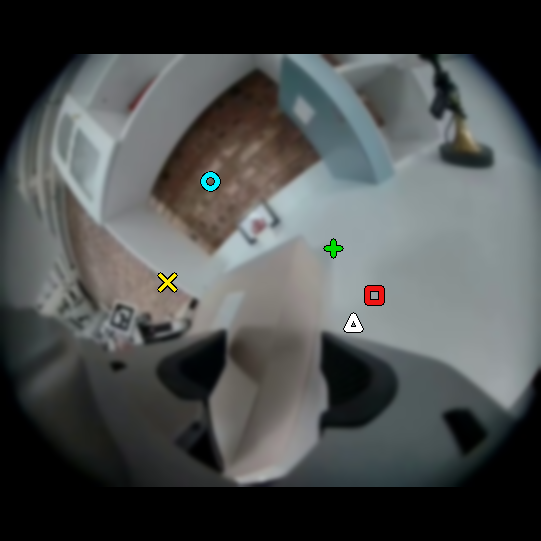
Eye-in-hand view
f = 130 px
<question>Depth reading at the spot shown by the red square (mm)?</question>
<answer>111 mm</answer>
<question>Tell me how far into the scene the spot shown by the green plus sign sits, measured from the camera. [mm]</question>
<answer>193 mm</answer>
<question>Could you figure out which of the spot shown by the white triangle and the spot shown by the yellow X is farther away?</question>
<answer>the spot shown by the yellow X</answer>
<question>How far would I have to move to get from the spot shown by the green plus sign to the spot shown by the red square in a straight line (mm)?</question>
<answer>102 mm</answer>
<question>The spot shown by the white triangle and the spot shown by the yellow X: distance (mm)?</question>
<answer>1171 mm</answer>
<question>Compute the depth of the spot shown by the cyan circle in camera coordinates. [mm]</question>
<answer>447 mm</answer>
